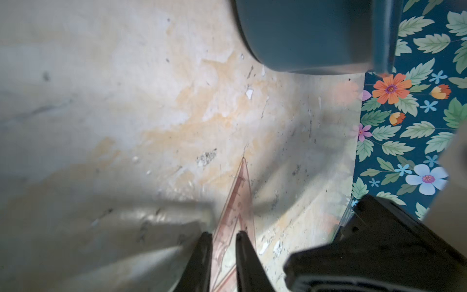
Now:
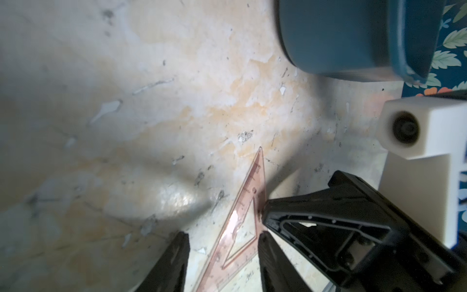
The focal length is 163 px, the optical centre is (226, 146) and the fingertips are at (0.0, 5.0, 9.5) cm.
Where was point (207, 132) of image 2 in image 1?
[148, 166]
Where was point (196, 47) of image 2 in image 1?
[110, 48]
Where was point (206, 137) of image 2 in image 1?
[147, 174]
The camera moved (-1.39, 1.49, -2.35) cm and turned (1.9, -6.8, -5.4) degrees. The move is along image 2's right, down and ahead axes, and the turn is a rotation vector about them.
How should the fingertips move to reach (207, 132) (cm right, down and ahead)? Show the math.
Same point in image 1: (148, 166)
Lens distortion: small
With the camera's turn undone = (148, 166) rotated by (-1.9, 6.8, 5.4) degrees = (169, 164)
Shift in x = 169 - 207 = -38 px
Pixels from centre = 169 - 226 = -57 px
Depth = (focal length · move right - pixels from centre · move ahead) / shift = (163 · (-1.39) - (-57) · (-2.35)) / (-38) = (-226.57 - 133.95) / (-38) = -360.52 / (-38) = 9.5 cm
Right of the camera = (x - centre x) · depth / focal length = (207 - 226) · 9.5 / 163 = -1.1 cm
Down from the camera = (y - centre y) · depth / focal length = (132 - 146) · 9.5 / 163 = -0.8 cm
From the fingertips = (right, down, depth) - fingertips = (-1.1, -0.8, 9.5) - (0.0, 5.0, 9.5) = (-1.1, -5.8, 0.0) cm
Between the fingers? no
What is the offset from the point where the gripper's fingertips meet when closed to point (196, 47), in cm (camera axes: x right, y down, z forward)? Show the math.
Same point in image 1: (110, 48)
Lens distortion: small
With the camera's turn undone = (110, 48) rotated by (-1.9, 6.8, 5.4) degrees = (147, 53)
Shift in x = 147 - 196 = -49 px
Pixels from centre = 147 - 226 = -79 px
Depth = (focal length · move right - pixels from centre · move ahead) / shift = (163 · (-1.39) - (-79) · (-2.35)) / (-49) = (-226.57 - 185.65) / (-49) = -412.22 / (-49) = 8.4 cm
Right of the camera ≈ -1.5 cm
Down from the camera ≈ -4.8 cm
From the fingertips = (right, down, depth) - fingertips = (-1.5, -4.8, 8.4) - (0.0, 5.0, 9.5) = (-1.5, -9.8, -1.1) cm
Between the fingers? no
